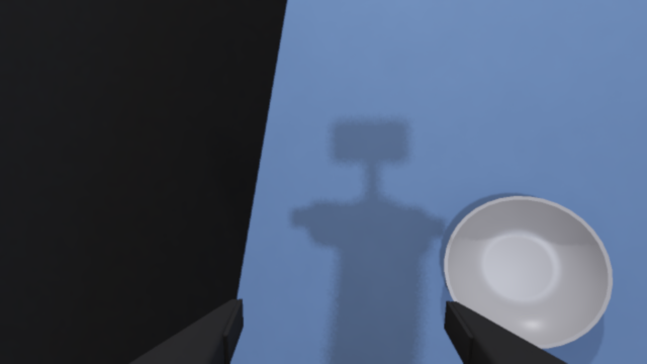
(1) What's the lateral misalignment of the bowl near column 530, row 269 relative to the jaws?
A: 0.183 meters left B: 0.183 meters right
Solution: B
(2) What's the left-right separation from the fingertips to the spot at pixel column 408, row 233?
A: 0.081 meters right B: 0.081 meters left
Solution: A
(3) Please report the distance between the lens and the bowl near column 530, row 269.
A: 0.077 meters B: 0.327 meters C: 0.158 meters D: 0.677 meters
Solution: B
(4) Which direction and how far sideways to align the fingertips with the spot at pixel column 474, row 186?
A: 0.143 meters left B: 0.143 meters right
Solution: B
